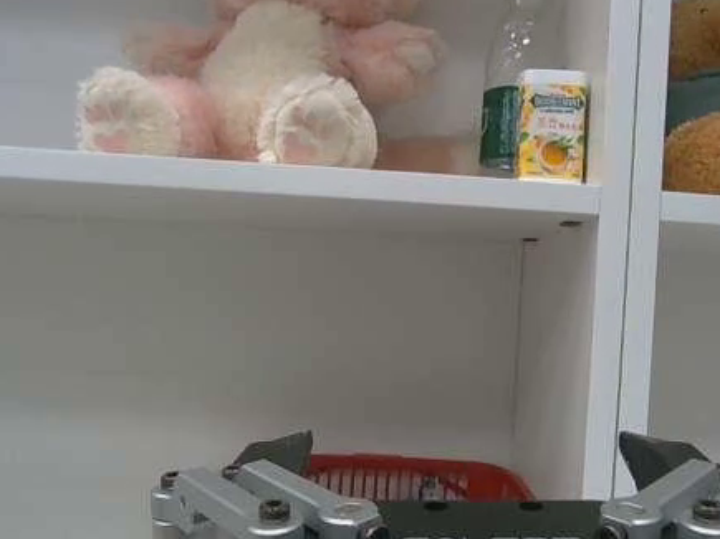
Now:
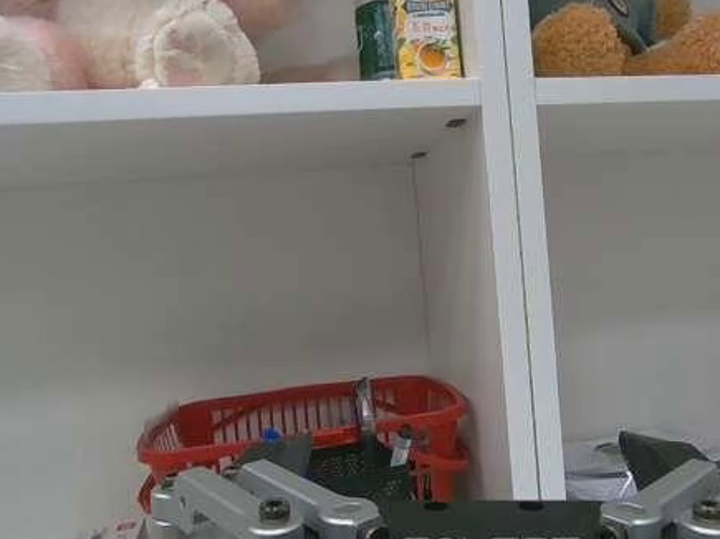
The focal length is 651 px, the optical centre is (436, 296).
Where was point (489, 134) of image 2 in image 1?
[602, 245]
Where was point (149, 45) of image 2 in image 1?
[273, 118]
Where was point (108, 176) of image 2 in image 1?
[225, 223]
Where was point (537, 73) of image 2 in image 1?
[665, 185]
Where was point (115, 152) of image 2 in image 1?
[230, 209]
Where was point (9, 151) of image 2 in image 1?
[133, 200]
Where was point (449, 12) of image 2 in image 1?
[579, 110]
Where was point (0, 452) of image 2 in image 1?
[87, 468]
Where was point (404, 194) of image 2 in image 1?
[510, 274]
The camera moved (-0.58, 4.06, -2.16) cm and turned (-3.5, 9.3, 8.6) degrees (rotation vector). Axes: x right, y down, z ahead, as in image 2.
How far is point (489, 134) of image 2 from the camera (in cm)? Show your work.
Match in image 1: (602, 245)
Lens distortion: small
Without the rotation = (602, 245) rotated by (3.5, -9.3, -8.6) degrees = (482, 191)
Parallax in y = 191 - 134 = 57 px
Pixels from centre = 191 - 296 = -105 px
Depth = (focal length * move down - pixels from centre * move ahead) / parallax = (651 * 4.06 - (-105) * (-2.16)) / 57 = (2643.06 - 226.8) / 57 = 2416.26 / 57 = 42.4 cm
